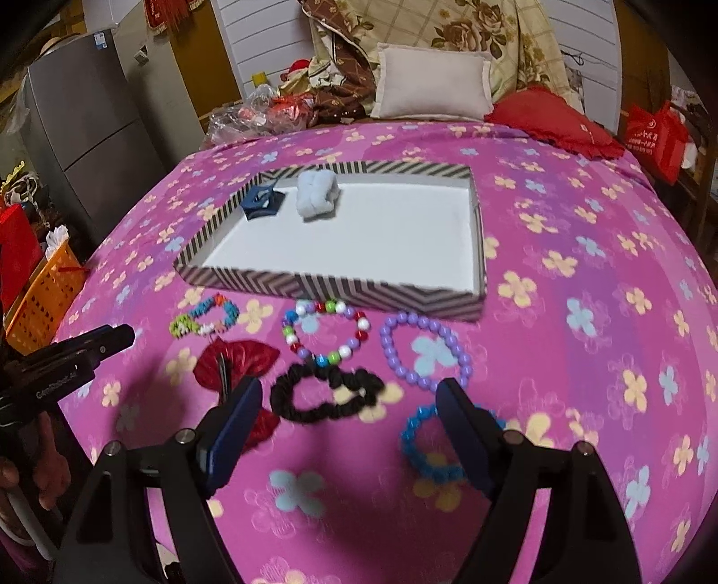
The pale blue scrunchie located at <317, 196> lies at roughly 30.8 cm from the camera.
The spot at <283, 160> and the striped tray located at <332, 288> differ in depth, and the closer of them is the striped tray located at <332, 288>.
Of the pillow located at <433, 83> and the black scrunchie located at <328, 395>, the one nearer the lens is the black scrunchie.
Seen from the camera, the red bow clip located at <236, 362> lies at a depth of 21.0 cm.
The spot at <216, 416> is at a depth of 8.3 cm.
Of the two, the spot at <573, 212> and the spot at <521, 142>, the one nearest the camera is the spot at <573, 212>.
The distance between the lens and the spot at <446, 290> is 18.3 cm.
